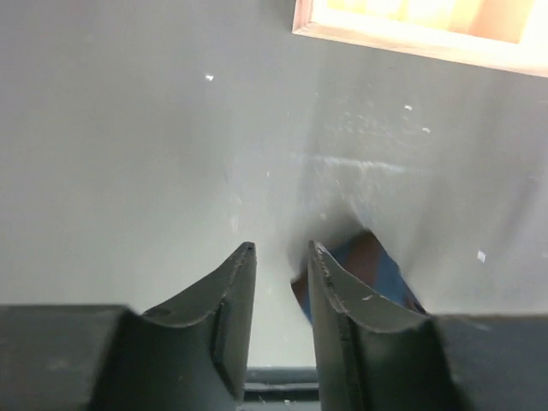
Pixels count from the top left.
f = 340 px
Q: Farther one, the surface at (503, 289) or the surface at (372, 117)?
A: the surface at (503, 289)
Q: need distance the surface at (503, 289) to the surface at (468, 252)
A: approximately 5.8 cm
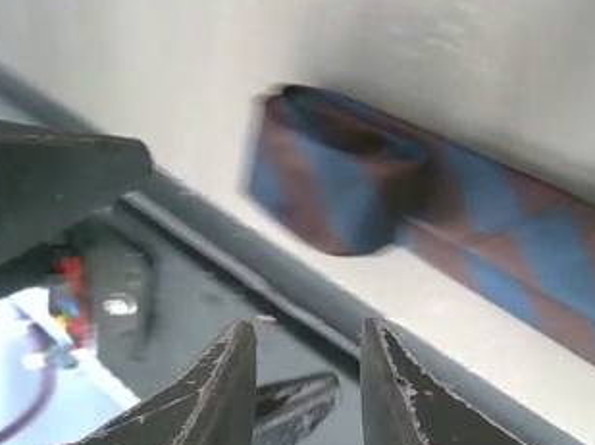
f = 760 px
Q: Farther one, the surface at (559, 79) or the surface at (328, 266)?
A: the surface at (328, 266)
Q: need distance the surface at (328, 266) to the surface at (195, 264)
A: approximately 9.1 cm
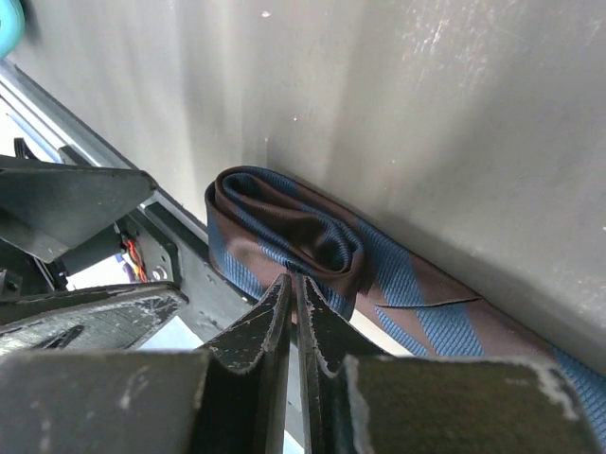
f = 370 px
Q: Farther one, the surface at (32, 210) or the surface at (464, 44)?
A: the surface at (32, 210)
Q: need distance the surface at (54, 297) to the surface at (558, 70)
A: approximately 15.8 cm
